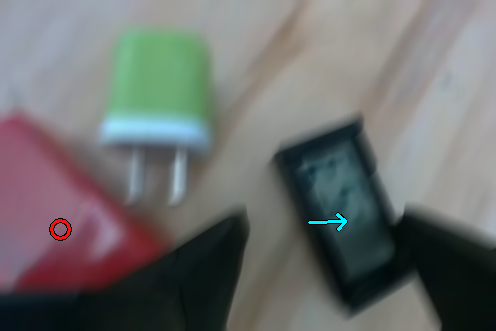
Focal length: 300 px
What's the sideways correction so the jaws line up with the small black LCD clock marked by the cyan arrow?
Close to 0.8 cm to the right.

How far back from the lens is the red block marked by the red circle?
The depth is 7.0 cm.

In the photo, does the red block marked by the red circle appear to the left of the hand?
Yes

